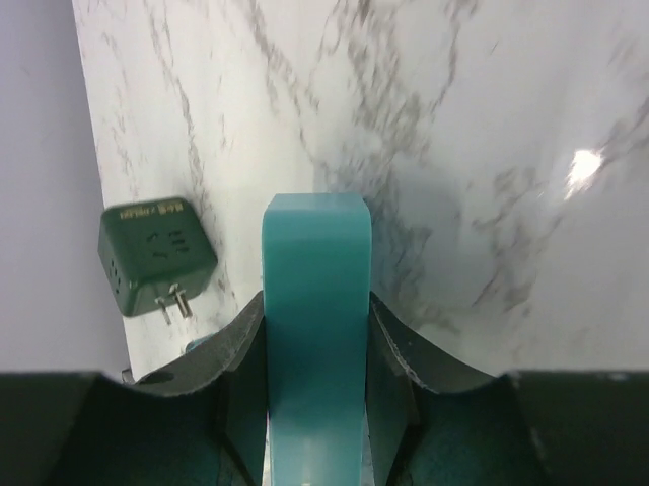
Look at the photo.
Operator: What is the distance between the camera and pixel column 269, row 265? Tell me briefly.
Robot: Around 0.111 m.
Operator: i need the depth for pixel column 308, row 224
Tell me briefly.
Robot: 0.110 m from the camera.
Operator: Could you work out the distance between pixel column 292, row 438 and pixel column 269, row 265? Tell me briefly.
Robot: Somewhere around 0.058 m.
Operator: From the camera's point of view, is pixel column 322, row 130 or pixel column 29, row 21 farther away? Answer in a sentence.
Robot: I'd go with pixel column 29, row 21.
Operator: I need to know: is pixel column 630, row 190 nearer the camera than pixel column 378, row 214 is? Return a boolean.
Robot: True
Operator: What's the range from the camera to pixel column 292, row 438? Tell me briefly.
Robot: 0.125 m, roughly.
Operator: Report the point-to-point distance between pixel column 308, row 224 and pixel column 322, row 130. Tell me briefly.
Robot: Around 0.066 m, point to point.
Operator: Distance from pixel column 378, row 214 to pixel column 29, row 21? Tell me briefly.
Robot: Close to 0.473 m.
